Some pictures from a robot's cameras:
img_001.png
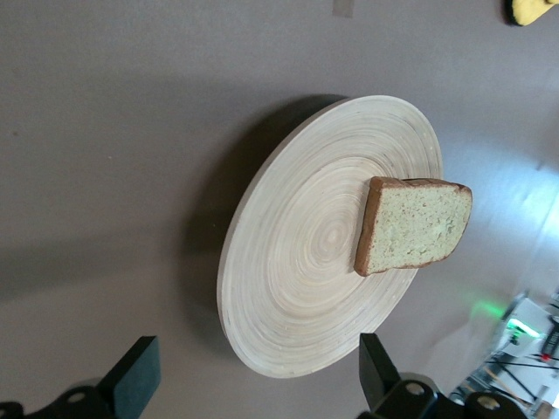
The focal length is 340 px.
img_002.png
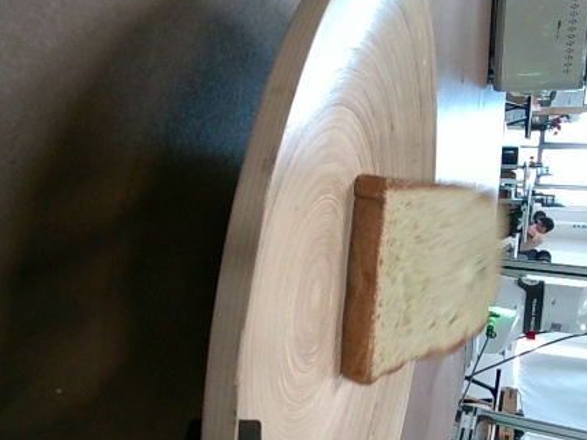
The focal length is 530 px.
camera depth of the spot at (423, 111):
11.5 inches
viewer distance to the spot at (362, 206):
9.9 inches
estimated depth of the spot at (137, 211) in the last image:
6.3 inches
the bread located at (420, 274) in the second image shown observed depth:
11.4 inches
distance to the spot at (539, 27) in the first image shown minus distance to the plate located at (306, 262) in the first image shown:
5.2 inches
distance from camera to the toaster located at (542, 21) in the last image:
42.6 inches
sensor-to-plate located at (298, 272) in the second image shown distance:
8.2 inches
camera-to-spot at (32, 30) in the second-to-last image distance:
6.7 inches
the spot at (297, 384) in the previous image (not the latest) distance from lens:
18.0 inches
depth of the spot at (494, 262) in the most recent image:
15.2 inches
